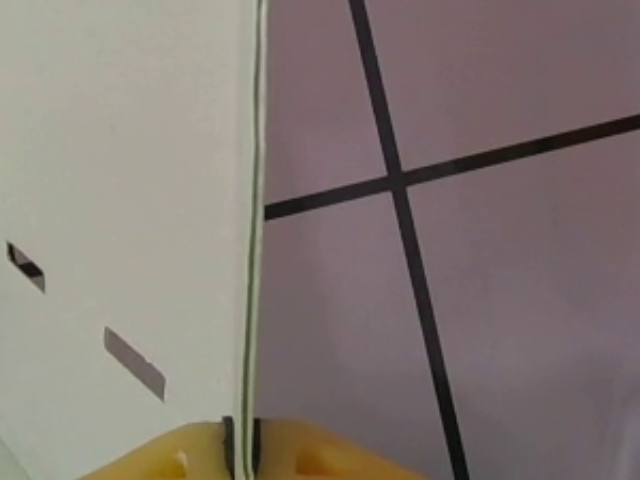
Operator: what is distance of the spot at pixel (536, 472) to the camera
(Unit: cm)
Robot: ~23.6 centimeters.
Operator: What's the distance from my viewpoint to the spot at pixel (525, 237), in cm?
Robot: ~22.8 centimeters.
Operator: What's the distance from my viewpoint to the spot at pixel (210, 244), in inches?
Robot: ~4.0 inches.
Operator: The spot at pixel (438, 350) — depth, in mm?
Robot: ~227 millimeters.
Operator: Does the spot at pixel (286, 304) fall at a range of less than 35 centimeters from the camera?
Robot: Yes.
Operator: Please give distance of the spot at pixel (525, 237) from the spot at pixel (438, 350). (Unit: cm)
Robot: ~3.7 centimeters.
